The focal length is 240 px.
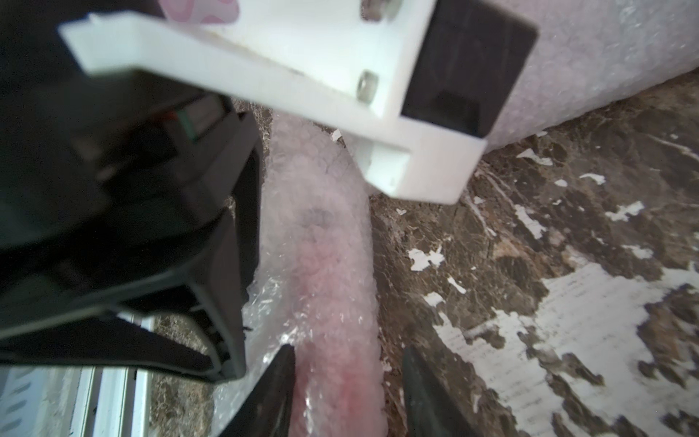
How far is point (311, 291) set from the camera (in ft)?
0.370

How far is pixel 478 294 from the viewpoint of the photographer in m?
0.144

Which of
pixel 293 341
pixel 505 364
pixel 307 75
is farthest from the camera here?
pixel 505 364

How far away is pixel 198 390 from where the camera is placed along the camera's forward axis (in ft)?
0.519

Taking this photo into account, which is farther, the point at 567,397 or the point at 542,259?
the point at 542,259

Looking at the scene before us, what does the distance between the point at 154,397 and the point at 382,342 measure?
15.7 centimetres

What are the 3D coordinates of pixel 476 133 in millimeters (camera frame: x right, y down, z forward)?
(33, -21, 63)

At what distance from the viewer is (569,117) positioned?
5.92 inches

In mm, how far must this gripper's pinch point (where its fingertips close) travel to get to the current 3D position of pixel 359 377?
13

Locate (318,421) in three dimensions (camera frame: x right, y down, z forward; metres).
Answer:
(-0.011, 0.068, 0.088)

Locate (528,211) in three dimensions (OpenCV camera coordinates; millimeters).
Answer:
(116, -5, 157)

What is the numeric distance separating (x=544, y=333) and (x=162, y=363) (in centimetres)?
17.3

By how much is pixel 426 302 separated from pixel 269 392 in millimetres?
105

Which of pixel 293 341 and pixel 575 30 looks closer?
pixel 293 341

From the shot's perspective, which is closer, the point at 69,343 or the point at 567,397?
the point at 69,343

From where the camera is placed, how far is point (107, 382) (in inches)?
6.91

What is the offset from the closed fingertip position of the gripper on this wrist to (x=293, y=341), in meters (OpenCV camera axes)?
(-0.023, -0.004, 0.006)

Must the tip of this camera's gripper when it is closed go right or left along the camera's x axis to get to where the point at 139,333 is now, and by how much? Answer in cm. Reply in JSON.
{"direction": "left", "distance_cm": 6.9}

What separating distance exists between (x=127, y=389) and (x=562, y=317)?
0.278m

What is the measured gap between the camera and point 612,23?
136 millimetres

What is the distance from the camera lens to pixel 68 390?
0.582 feet

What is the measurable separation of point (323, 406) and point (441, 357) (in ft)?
0.248

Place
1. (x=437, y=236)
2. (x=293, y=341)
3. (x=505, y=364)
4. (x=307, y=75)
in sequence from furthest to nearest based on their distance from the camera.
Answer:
1. (x=437, y=236)
2. (x=505, y=364)
3. (x=293, y=341)
4. (x=307, y=75)

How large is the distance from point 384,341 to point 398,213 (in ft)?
0.261

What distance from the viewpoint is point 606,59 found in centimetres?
13.8

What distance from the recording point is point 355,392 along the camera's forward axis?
0.321 ft

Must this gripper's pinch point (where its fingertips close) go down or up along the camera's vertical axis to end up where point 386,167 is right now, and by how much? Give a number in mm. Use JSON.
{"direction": "up", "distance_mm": 64}
